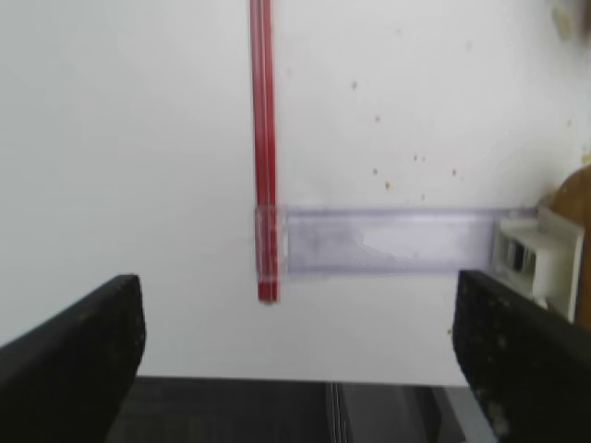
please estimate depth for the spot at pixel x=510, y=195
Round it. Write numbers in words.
twenty-three centimetres
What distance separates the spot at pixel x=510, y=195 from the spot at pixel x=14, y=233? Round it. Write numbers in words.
twenty-six centimetres
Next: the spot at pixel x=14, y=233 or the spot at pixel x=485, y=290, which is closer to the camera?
the spot at pixel x=485, y=290
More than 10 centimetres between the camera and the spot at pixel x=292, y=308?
yes
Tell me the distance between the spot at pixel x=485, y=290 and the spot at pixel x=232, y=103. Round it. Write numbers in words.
sixteen centimetres
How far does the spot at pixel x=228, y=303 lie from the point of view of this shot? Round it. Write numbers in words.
twenty-five centimetres
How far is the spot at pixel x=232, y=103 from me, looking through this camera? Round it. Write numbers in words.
twenty-three centimetres
